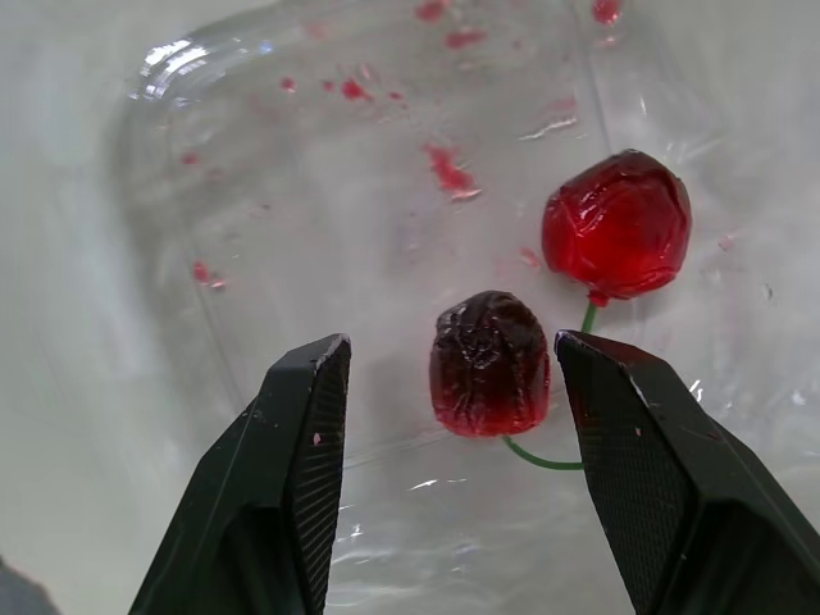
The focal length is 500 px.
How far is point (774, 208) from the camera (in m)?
0.117
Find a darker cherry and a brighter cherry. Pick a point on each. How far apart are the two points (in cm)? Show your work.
Darker cherry: at (493, 365), depth: about 9.8 cm
Brighter cherry: at (615, 227), depth: about 10.0 cm
Offset in the image plane: about 3.7 cm
Depth offset = 10.0 - 9.8 = 0.2 cm
Distance = sqrt(offset in the image plane^2 + depth offset^2) = sqrt(3.7^2 + 0.2^2) = 3.7 cm
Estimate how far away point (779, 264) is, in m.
0.119
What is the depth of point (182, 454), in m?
0.124
